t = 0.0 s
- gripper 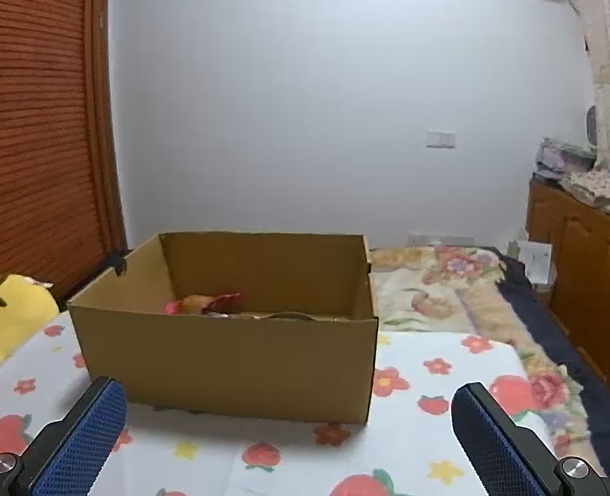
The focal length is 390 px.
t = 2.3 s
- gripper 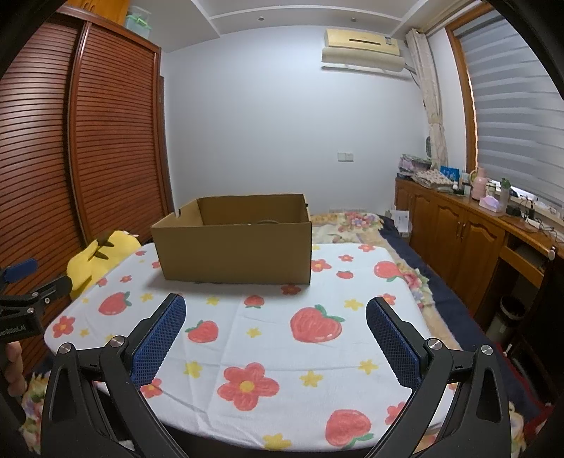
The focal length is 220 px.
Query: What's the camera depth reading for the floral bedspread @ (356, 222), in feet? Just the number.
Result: 4.6
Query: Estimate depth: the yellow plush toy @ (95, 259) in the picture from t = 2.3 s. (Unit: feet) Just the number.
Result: 2.1
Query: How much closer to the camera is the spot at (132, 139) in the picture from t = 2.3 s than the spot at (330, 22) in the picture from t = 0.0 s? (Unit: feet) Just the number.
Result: 3.1
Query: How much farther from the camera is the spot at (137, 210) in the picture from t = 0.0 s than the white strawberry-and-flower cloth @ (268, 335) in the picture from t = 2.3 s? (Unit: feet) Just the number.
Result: 6.8
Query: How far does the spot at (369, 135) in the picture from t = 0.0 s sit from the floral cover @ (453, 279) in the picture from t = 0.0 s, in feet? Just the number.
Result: 3.6
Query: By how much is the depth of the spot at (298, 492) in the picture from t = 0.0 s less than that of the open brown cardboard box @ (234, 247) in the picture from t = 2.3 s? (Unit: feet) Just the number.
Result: 0.3
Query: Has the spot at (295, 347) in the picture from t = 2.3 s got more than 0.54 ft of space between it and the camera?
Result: yep
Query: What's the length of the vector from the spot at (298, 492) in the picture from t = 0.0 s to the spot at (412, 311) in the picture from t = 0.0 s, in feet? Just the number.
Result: 2.9
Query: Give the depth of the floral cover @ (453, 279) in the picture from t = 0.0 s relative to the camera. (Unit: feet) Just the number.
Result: 4.3
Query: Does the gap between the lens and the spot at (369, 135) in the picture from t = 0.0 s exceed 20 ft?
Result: nope
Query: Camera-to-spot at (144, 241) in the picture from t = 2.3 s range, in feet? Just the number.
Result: 3.7
